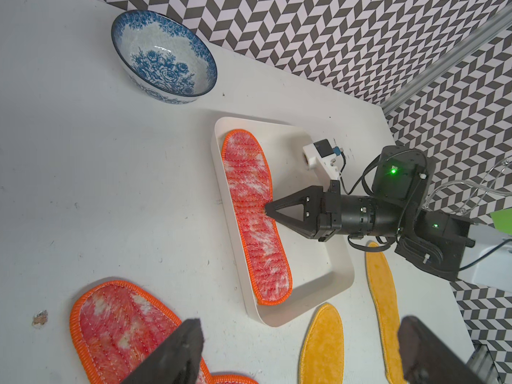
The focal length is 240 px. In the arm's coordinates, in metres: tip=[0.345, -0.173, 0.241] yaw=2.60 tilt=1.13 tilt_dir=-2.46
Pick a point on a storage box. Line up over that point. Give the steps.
Storage box: at (342, 283)
Where the gripper would land: (156, 333)
Error right in the picture: about 0.260 m
Error up in the picture: about 0.071 m
Picture right, in the arm's axes = (cos(yaw), sin(yaw)) = (cos(2.60), sin(2.60)) = (-0.857, 0.516)
Picture up, in the arm's axes = (-sin(yaw), cos(yaw)) = (-0.516, -0.857)
Move = error right * picture right + error up * picture up = 0.260 * (-0.857, 0.516) + 0.071 * (-0.516, -0.857) = (-0.259, 0.073) m
Goal = tip + move = (0.345, -0.173) + (-0.259, 0.073) = (0.086, -0.100) m
Distance to move = sqrt((-0.259)^2 + 0.073^2) = 0.269 m
Lined up already (within 0.02 m)? 0.269 >= 0.02, so no
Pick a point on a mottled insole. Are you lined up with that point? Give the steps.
Mottled insole: at (251, 216)
Where the gripper would land: (156, 333)
Error right in the picture: about 0.090 m
Error up in the picture: about 0.140 m
Picture right, in the arm's axes = (cos(yaw), sin(yaw)) = (cos(2.60), sin(2.60)) = (-0.857, 0.516)
Picture up, in the arm's axes = (-sin(yaw), cos(yaw)) = (-0.516, -0.857)
Move = error right * picture right + error up * picture up = 0.090 * (-0.857, 0.516) + 0.140 * (-0.516, -0.857) = (-0.149, -0.074) m
Goal = tip + move = (0.345, -0.173) + (-0.149, -0.074) = (0.196, -0.247) m
Distance to move = sqrt((-0.149)^2 + (-0.074)^2) = 0.166 m
Lined up (within 0.02 m)? 0.166 >= 0.02, so no
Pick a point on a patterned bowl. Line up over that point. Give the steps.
Patterned bowl: at (164, 57)
Where the gripper would land: (156, 333)
Error right in the picture: about -0.084 m (as if seen from straight overhead; perspective puts the point's pixel right of the landing spot)
Error up in the picture: about 0.335 m
Picture right, in the arm's axes = (cos(yaw), sin(yaw)) = (cos(2.60), sin(2.60)) = (-0.857, 0.516)
Picture up, in the arm's axes = (-sin(yaw), cos(yaw)) = (-0.516, -0.857)
Move = error right * picture right + error up * picture up = -0.084 * (-0.857, 0.516) + 0.335 * (-0.516, -0.857) = (-0.101, -0.330) m
Goal = tip + move = (0.345, -0.173) + (-0.101, -0.330) = (0.244, -0.503) m
Distance to move = sqrt((-0.101)^2 + (-0.330)^2) = 0.345 m
Lined up already (within 0.02 m)? 0.345 >= 0.02, so no
